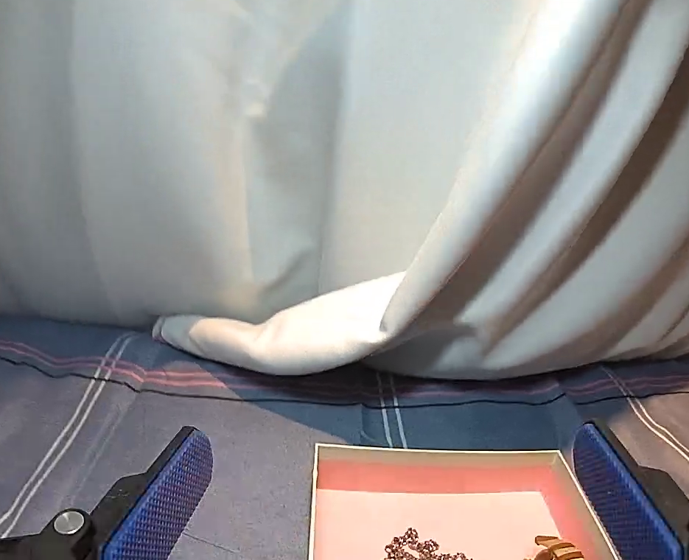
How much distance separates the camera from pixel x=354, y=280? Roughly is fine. ~43 cm
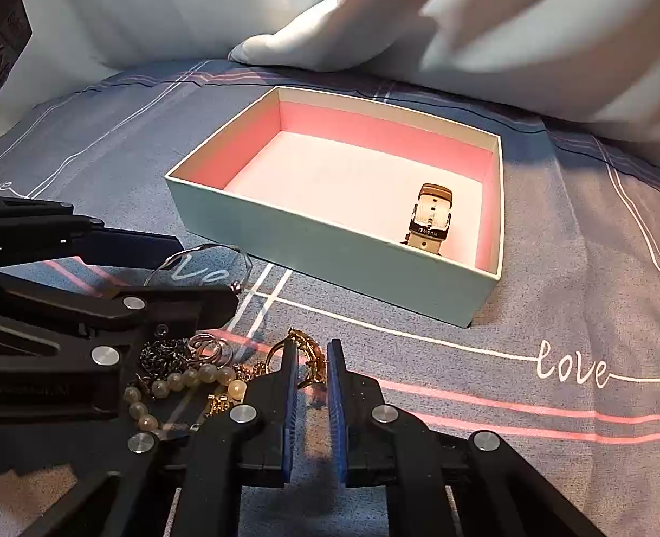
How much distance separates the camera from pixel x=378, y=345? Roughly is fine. ~17 cm
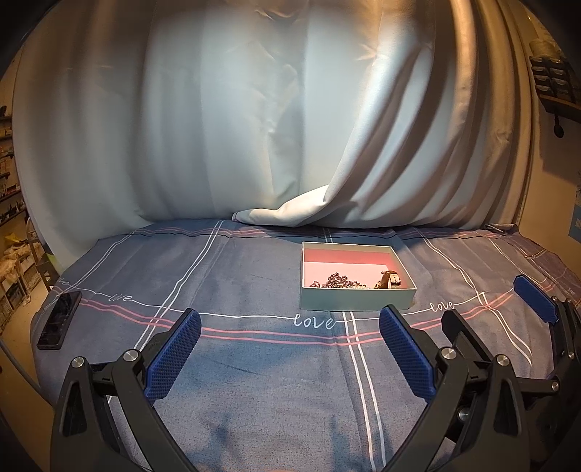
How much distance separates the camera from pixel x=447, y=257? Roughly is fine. ~48 cm
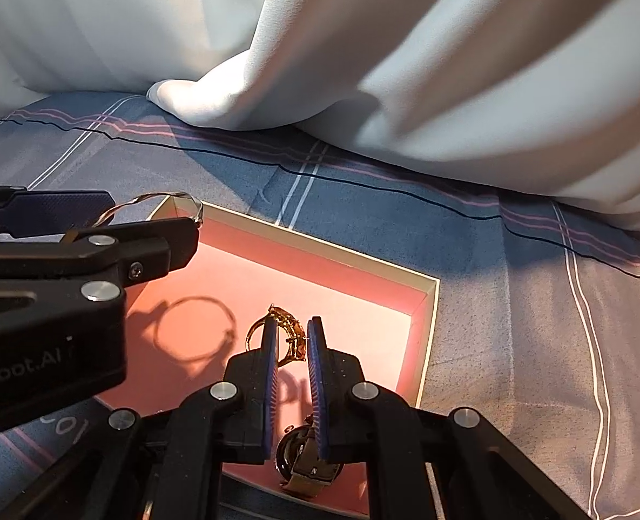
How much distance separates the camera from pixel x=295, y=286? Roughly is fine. ~25 cm
